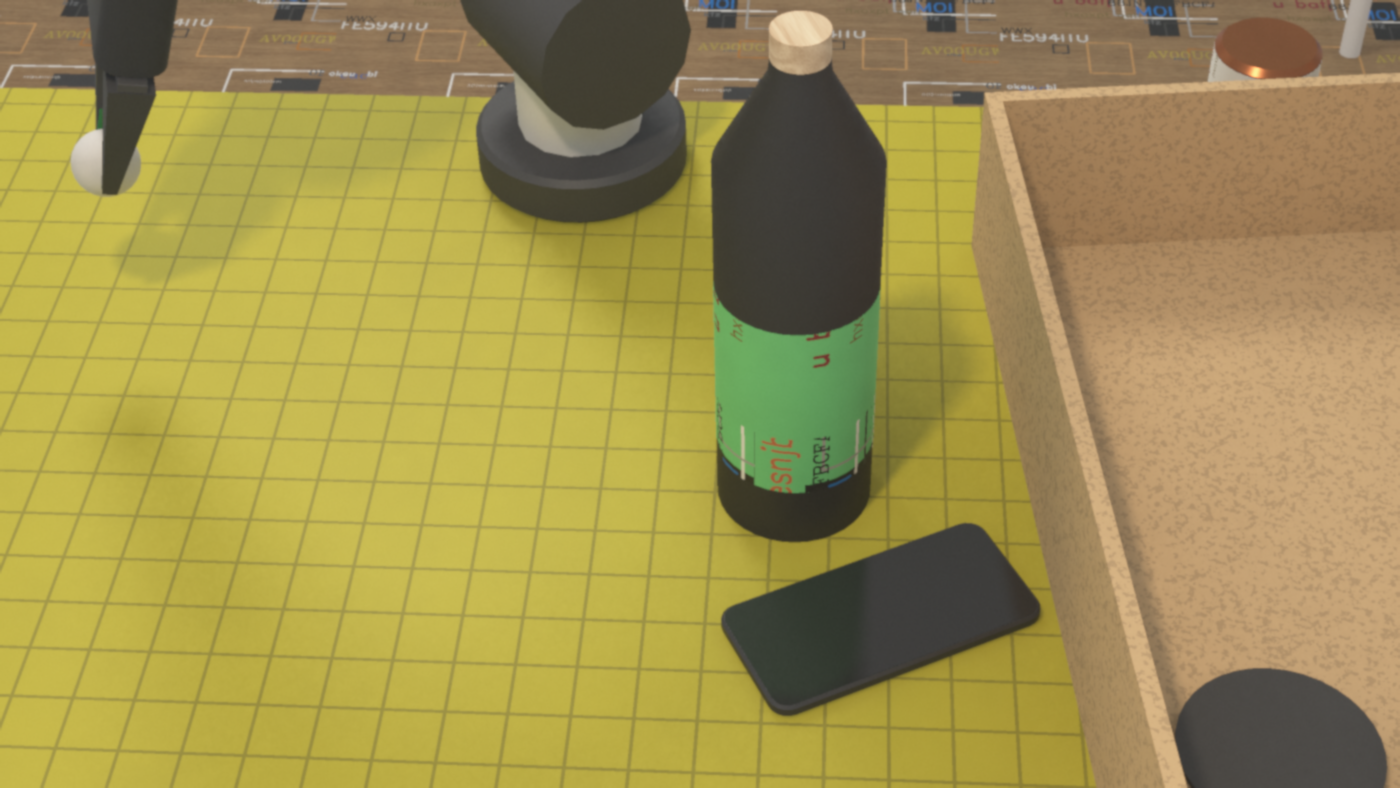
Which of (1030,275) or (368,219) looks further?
(368,219)

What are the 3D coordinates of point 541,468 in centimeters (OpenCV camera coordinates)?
(-9.2, 4.3, 124.0)

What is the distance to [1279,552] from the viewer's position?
1177mm

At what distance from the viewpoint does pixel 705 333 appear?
4.341 ft

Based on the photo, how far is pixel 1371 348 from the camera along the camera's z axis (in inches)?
51.06

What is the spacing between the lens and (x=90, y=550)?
120.0cm

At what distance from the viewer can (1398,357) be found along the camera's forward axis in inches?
50.81

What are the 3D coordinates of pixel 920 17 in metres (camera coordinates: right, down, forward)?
(0.320, -0.546, 3.098)

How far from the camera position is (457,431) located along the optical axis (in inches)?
49.77

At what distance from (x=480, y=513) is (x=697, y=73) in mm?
1869

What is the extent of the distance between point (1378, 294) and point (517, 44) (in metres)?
0.56

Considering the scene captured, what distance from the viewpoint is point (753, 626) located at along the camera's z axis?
3.737 ft

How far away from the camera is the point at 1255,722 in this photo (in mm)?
1088

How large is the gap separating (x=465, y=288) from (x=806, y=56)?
416 mm

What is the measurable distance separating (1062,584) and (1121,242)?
0.32 metres

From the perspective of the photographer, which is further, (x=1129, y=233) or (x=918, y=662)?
(x=1129, y=233)

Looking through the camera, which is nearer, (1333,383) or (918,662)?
(918,662)
